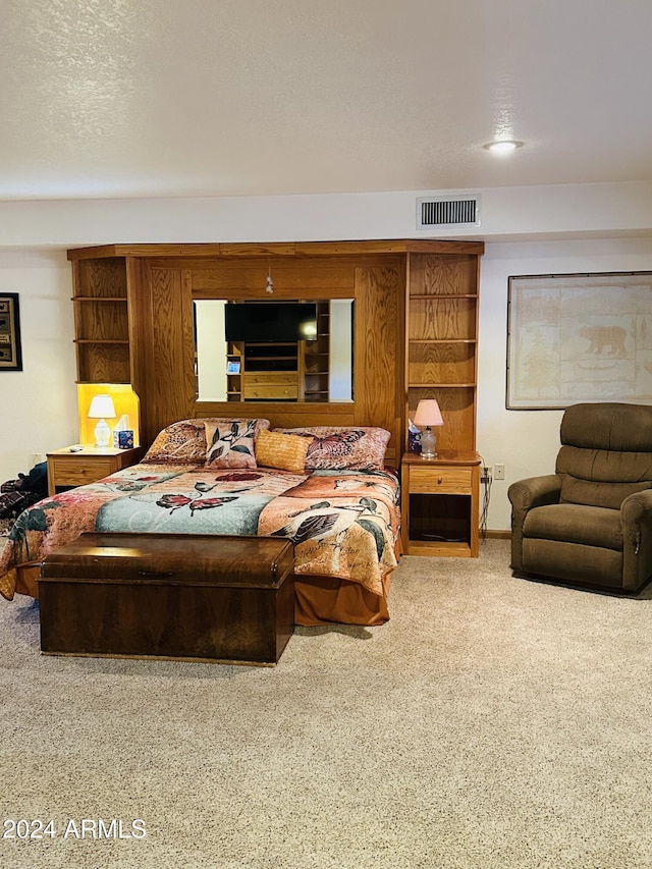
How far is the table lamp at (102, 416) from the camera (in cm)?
578.5
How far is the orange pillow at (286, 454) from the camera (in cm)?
523.4
